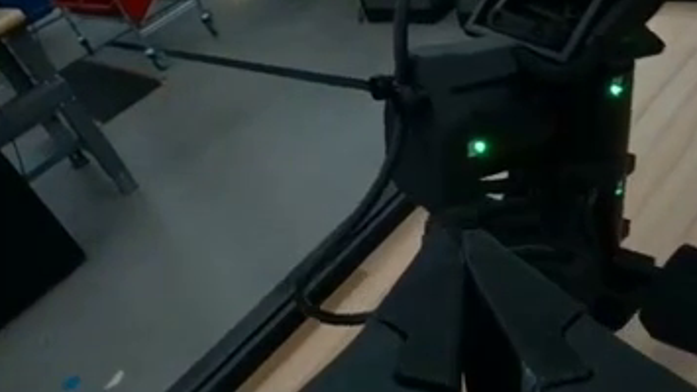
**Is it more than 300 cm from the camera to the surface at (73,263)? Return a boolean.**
False

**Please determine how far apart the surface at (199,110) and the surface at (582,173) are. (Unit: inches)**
119.0 in.

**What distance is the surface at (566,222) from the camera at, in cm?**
31.2 cm.

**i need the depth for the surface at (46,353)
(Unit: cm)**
208.7 cm.

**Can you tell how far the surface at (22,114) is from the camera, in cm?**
245.4 cm.

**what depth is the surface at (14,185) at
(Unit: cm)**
224.5 cm.

